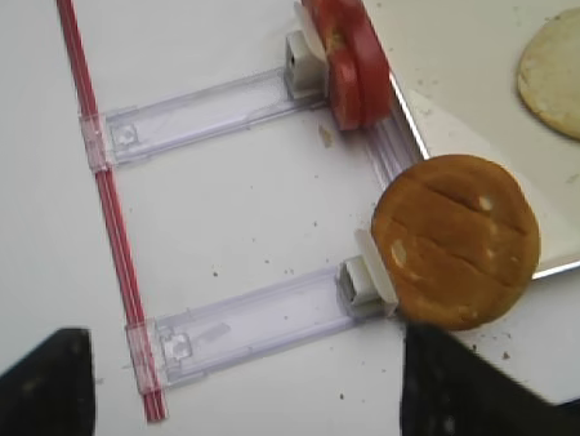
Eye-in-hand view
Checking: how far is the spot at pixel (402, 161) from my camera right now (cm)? 38.0 cm
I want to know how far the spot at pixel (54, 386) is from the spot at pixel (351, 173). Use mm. 301 mm
